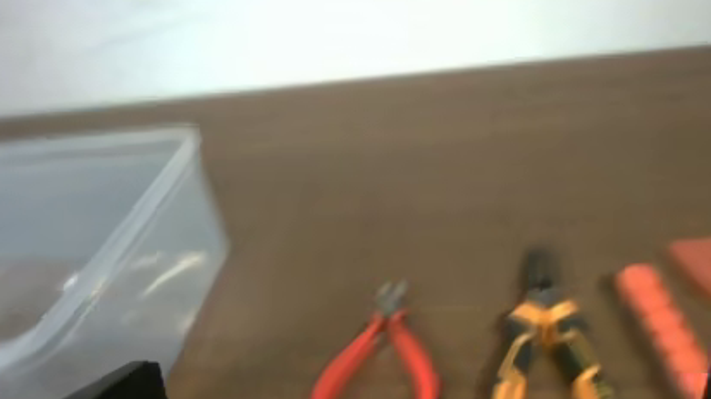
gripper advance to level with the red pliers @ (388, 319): 19.9cm.
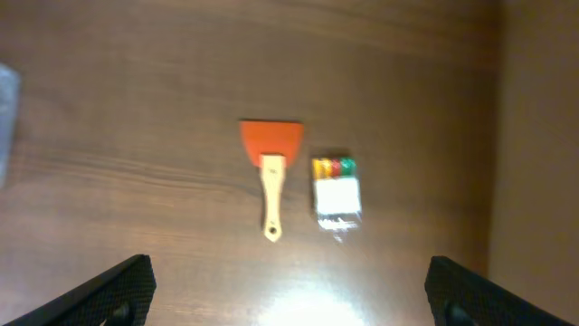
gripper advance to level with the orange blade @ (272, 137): 35.9cm.
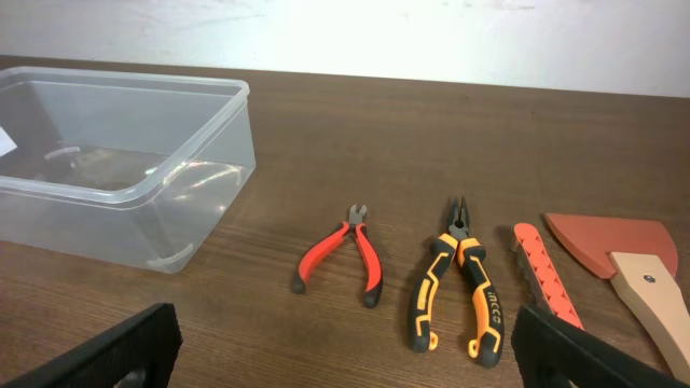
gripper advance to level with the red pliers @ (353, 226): 20.8cm.
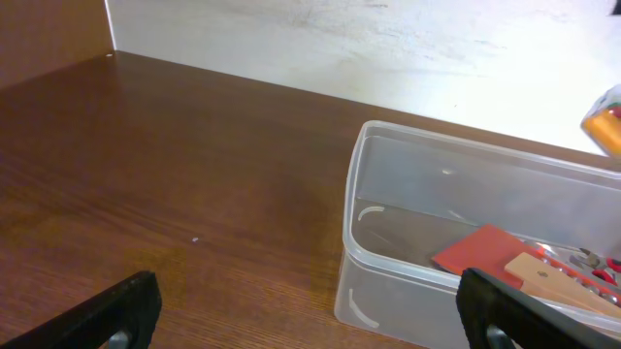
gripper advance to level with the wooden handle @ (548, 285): 12.4cm.
